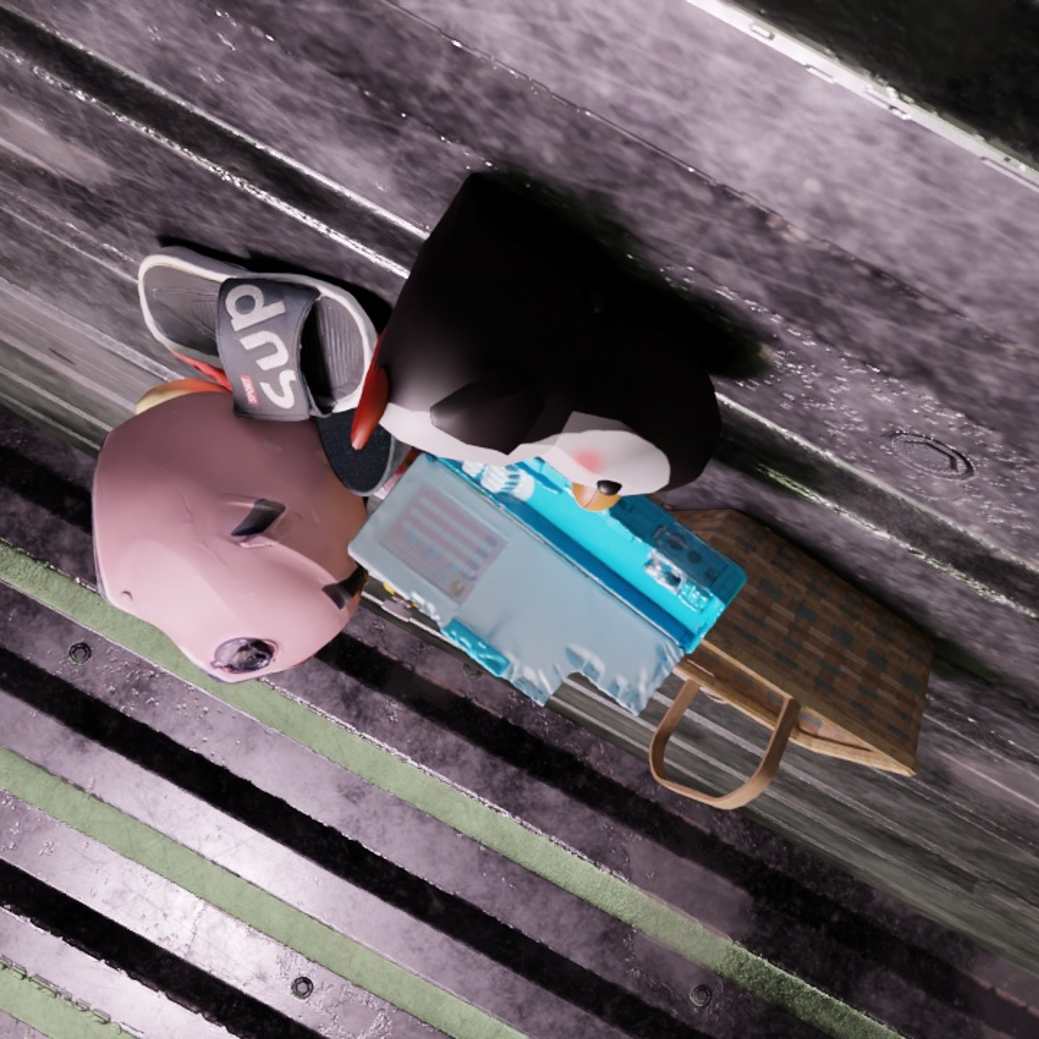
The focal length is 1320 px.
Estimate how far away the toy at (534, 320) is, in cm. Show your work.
Opposite edges: (389, 315), (720, 425)
True size parallel to the image plane ≈ 18.3 cm
Size in pixels = sqrt((720 - 389)^2 + (425 - 315)^2) = 349 px
Distance from the camera = focal length * true size / size in pixels = 1320 * 18.3 / 349 = 69.2 cm
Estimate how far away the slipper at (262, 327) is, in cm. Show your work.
Opposite edges: (138, 290), (376, 345)
True size parallel to the image plane ≈ 18.2 cm
Size in pixels = sqrt((376 - 138)^2 + (345 - 290)^2) = 244 px
Distance from the camera = focal length * true size / size in pixels = 1320 * 18.2 / 244 = 98.5 cm
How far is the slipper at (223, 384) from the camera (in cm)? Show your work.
Opposite edges: (151, 389), (415, 457)
True size parallel to the image plane ≈ 23.6 cm
Size in pixels = sqrt((415 - 151)^2 + (457 - 389)^2) = 273 px
Distance from the camera = focal length * true size / size in pixels = 1320 * 23.6 / 273 = 114.1 cm
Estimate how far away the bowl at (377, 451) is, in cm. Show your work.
Opposite edges: (315, 419), (396, 478)
True size parallel to the image plane ≈ 7.6 cm
Size in pixels = sqrt((396 - 315)^2 + (478 - 419)^2) = 100 px
Distance from the camera = focal length * true size / size in pixels = 1320 * 7.6 / 100 = 100.3 cm
